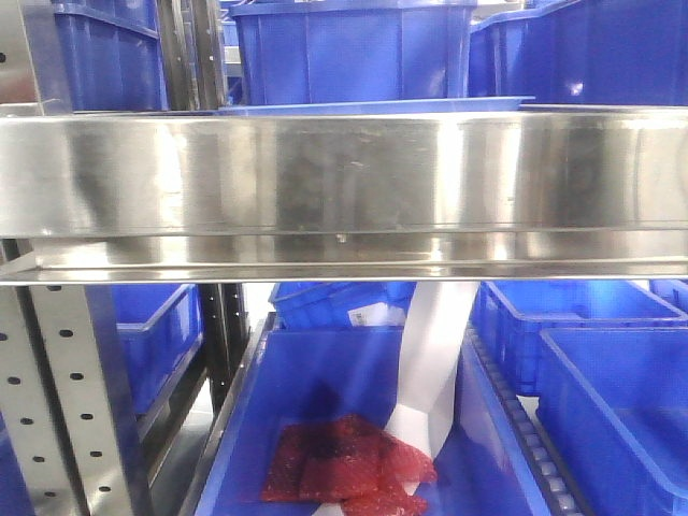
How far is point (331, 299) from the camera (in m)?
0.95
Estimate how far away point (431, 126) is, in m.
0.30
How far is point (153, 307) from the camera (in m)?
1.40
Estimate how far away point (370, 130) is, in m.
0.30
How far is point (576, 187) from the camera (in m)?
0.31
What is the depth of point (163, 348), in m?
1.08
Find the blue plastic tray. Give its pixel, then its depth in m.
(461, 102), 0.537 m
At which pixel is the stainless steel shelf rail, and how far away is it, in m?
(328, 195), 0.312 m
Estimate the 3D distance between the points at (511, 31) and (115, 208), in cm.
78.1
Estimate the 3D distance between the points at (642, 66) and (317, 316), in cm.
62.9
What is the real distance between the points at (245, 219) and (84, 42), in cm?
64.0
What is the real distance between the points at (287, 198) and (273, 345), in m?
0.65
